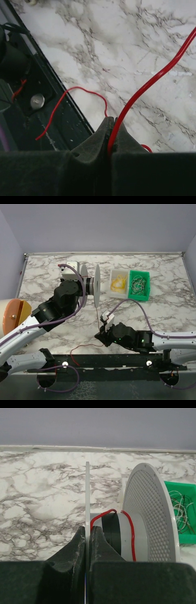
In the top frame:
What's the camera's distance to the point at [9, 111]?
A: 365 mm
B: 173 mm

A

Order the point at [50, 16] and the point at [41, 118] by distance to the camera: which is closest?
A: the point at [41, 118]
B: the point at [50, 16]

A

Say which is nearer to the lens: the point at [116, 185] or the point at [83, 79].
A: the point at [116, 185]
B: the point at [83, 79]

A

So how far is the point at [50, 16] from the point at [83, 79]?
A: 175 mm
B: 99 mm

A

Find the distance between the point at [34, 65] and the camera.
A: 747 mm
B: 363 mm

B

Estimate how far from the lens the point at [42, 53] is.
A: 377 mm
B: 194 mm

A

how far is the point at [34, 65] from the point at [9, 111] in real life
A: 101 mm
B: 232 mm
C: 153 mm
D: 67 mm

A

